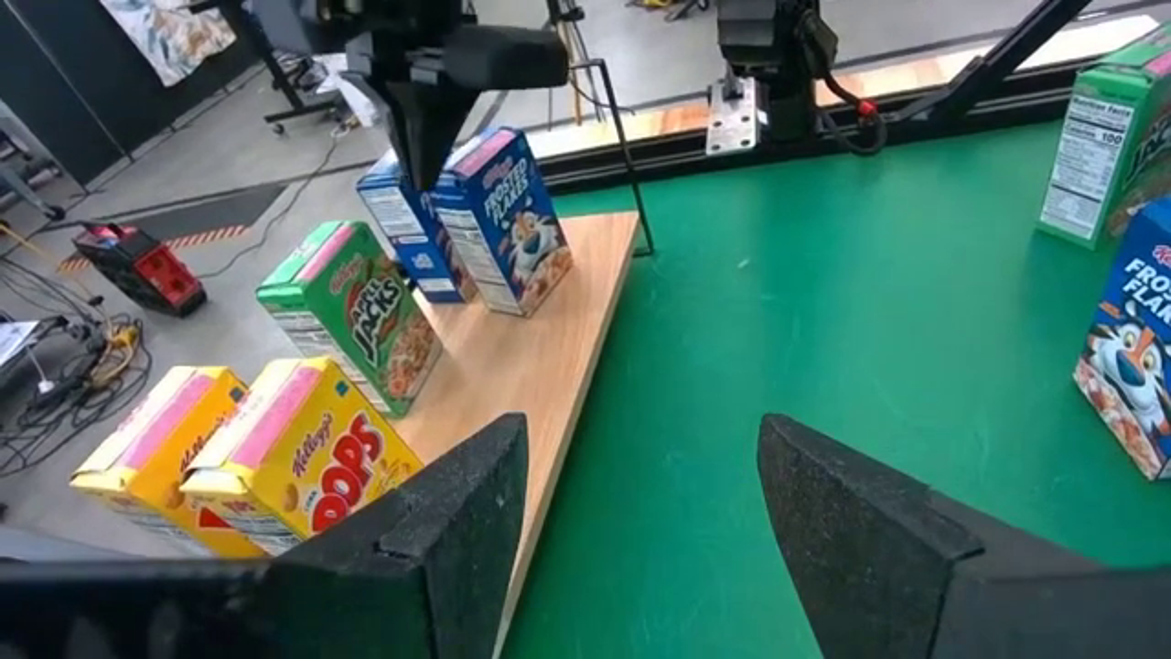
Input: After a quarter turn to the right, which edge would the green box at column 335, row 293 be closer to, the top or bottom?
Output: top
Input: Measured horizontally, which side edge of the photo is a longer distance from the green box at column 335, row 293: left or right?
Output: right
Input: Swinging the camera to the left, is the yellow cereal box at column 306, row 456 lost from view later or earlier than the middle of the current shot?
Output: later
